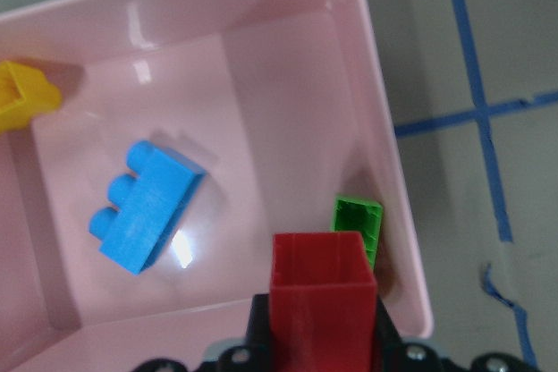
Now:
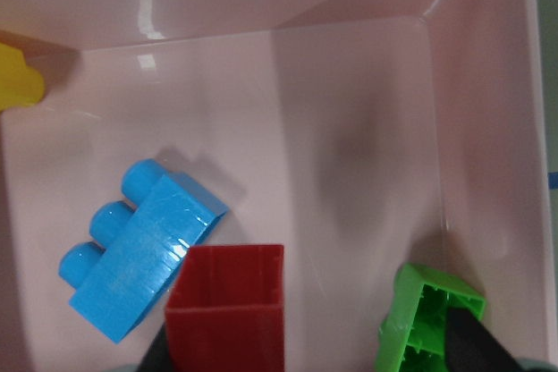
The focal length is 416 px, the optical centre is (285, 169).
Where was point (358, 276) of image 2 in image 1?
[307, 210]
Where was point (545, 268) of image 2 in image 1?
[396, 171]
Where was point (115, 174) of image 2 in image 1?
[121, 156]
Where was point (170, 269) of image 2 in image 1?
[168, 217]
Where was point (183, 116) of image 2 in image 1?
[165, 106]
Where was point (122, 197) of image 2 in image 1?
[127, 169]
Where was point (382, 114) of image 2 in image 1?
[311, 87]
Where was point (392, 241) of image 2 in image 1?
[329, 181]
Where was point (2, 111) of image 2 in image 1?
[32, 119]
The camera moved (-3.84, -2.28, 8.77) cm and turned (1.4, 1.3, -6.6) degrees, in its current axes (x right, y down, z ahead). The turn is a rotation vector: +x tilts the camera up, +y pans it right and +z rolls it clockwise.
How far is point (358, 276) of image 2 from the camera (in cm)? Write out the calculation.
Same point in image 1: (307, 210)
Lens distortion: small
With the camera's turn undone = (307, 210) rotated by (-1.4, -1.3, 6.6) degrees = (292, 222)
Disparity in x = 292 - 358 = -66 px
Pixels from centre = 292 - 285 = 7 px
Depth = (focal length * move right - pixels from centre * move ahead) / disparity = (416 * (-3.84) - 7 * 8.77) / (-66) = (-1597.44 - 61.39) / (-66) = -1658.83 / (-66) = 25.1 cm
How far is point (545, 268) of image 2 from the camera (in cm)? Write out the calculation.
Same point in image 1: (396, 171)
Lens distortion: small
With the camera's turn undone = (396, 171) rotated by (-1.4, -1.3, 6.6) degrees = (385, 193)
Disparity in x = 385 - 545 = -160 px
Pixels from centre = 385 - 285 = 100 px
Depth = (focal length * move right - pixels from centre * move ahead) / disparity = (416 * (-3.84) - 100 * 8.77) / (-160) = (-1597.44 - 877) / (-160) = -2474.44 / (-160) = 15.5 cm
